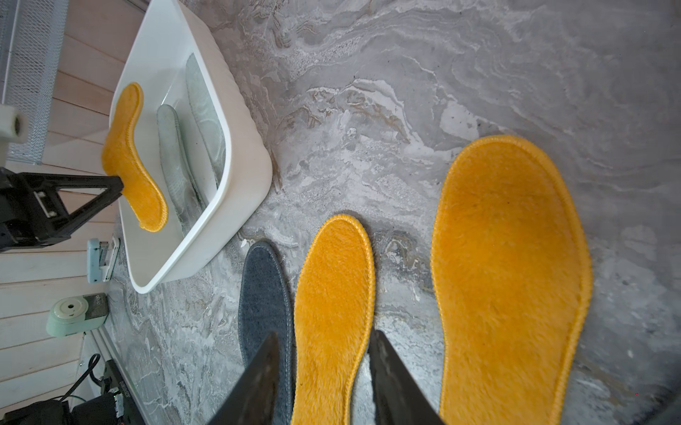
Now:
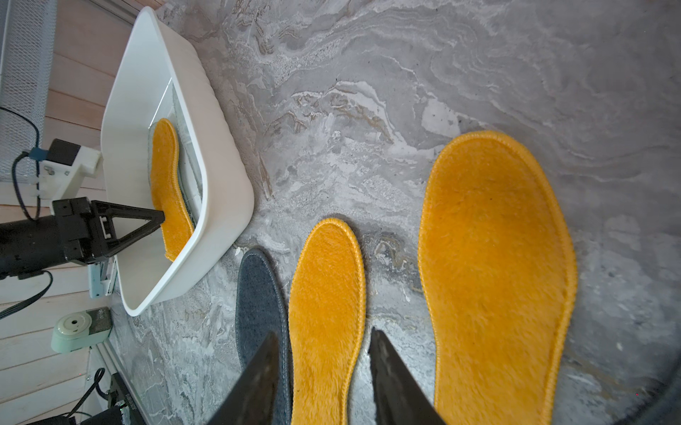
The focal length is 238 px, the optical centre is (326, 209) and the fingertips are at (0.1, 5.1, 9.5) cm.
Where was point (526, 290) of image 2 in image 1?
[540, 294]
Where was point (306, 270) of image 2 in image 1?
[314, 265]
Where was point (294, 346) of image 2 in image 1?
[299, 340]
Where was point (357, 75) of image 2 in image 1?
[376, 73]
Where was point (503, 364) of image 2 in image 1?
[513, 365]
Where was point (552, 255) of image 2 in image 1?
[568, 261]
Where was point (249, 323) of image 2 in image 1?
[252, 315]
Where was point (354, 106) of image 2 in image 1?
[371, 104]
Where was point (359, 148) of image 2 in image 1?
[375, 146]
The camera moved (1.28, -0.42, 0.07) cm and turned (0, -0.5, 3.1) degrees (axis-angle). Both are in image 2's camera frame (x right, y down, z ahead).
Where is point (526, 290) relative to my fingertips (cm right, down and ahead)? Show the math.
Same point in image 1: (540, 294)
Lens distortion: small
Corrected for the turn = (540, 294) rotated by (0, 0.5, -3.1) degrees = (548, 283)
Shift in x = 548 − 526 = 22 px
Pixels from centre = 548 − 326 = 222 px
Depth = (focal length × move right − pixels from centre × move ahead) / shift = (238 × 1.28 − 222 × 0.07) / 22 = (304.64 − 15.54) / 22 = 289.1 / 22 = 13.1 cm
Right of the camera ≈ 11.0 cm
Down from the camera ≈ 4.2 cm
From the fingertips = (right, down, depth) − fingertips = (11.0, 4.2, 13.1) − (0.1, 5.1, 9.5) = (10.9, -0.9, 3.6) cm
If I closed now, would that point be between the fingertips? no
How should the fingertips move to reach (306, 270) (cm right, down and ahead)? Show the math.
Same point in image 1: (314, 265)
Lens distortion: small
Corrected for the turn = (314, 265) rotated by (0, 0.5, -3.1) degrees = (319, 265)
Shift in x = 319 − 306 = 13 px
Pixels from centre = 319 − 326 = -7 px
Depth = (focal length × move right − pixels from centre × move ahead) / shift = (238 × 1.28 − (-7) × 0.07) / 13 = (304.64 − (-0.49)) / 13 = 305.13 / 13 = 23.5 cm
Right of the camera ≈ -2.0 cm
Down from the camera ≈ 5.6 cm
From the fingertips = (right, down, depth) − fingertips = (-2.0, 5.6, 23.5) − (0.1, 5.1, 9.5) = (-2.1, 0.5, 14.0) cm
If I closed now, would that point be between the fingertips? no
